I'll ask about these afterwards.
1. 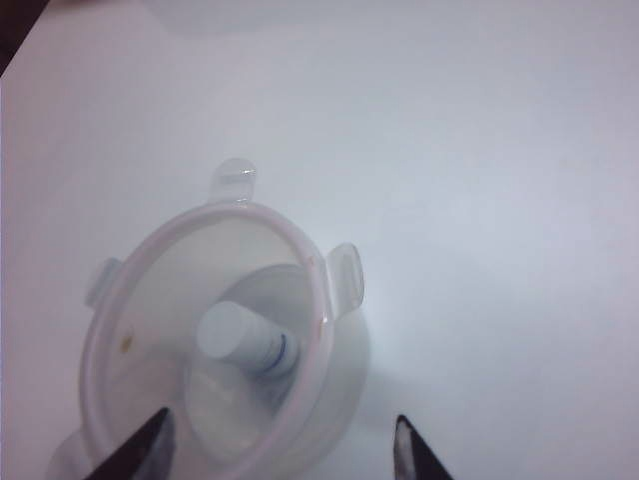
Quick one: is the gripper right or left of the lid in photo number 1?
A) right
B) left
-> A) right
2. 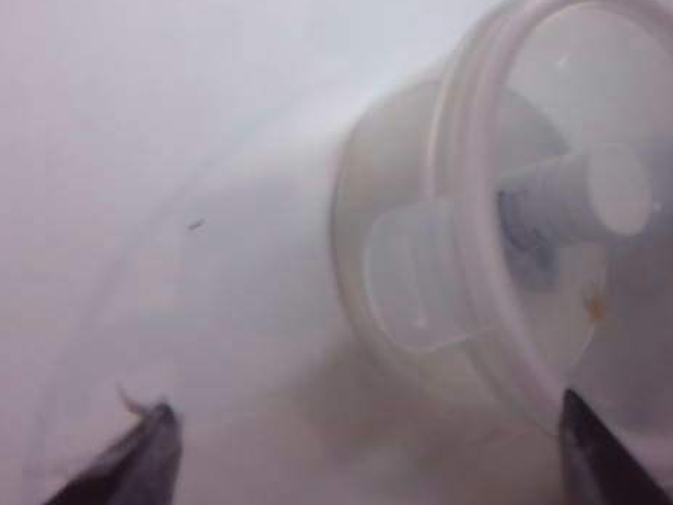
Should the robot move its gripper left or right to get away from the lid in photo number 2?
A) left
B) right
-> A) left
